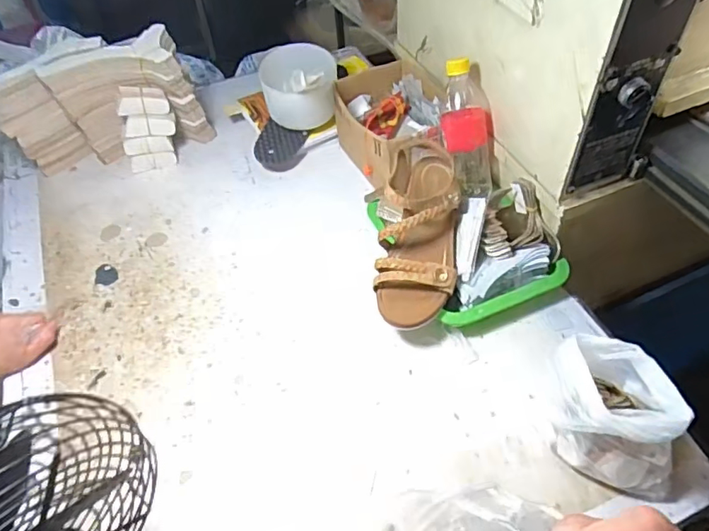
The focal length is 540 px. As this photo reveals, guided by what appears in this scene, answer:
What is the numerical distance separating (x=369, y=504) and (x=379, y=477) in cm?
2.9

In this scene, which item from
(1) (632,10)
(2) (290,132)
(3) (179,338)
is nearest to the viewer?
(1) (632,10)

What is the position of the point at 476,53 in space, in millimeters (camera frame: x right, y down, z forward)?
(169, -293, 745)

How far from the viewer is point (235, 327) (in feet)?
2.382

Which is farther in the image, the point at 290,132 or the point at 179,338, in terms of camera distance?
the point at 290,132

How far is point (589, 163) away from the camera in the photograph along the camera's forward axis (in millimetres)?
646

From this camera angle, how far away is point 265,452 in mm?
618

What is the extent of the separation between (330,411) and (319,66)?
0.556 m

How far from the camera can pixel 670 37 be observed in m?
0.547

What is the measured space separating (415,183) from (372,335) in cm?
20.7

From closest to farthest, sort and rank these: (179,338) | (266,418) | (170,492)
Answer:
(170,492)
(266,418)
(179,338)

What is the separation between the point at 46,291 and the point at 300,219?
0.383 m

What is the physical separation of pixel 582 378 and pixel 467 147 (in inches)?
14.49

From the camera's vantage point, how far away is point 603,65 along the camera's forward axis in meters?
0.540

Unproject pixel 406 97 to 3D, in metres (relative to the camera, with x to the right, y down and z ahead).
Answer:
(0.085, -0.279, 0.895)

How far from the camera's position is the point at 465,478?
58.3 cm

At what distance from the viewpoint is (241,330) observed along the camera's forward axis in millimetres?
722

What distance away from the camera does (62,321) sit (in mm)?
745

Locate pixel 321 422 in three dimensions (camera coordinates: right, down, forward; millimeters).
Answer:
(-39, 186, 641)

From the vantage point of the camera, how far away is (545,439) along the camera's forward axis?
0.602 m

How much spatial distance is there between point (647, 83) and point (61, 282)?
79.6 cm

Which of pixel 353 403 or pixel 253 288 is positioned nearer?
pixel 353 403

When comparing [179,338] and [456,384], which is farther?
[179,338]
